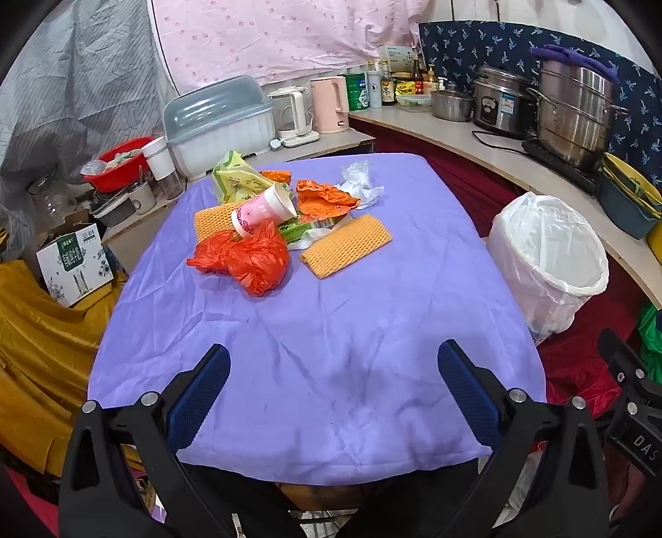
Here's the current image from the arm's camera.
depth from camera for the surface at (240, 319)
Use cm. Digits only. 31.8
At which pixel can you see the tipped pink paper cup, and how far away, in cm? (265, 209), 33.9 cm
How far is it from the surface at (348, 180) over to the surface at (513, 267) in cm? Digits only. 34.7
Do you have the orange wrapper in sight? yes
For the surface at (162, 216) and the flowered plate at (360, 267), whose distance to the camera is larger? not in this picture
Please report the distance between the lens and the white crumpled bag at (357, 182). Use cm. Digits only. 47.4
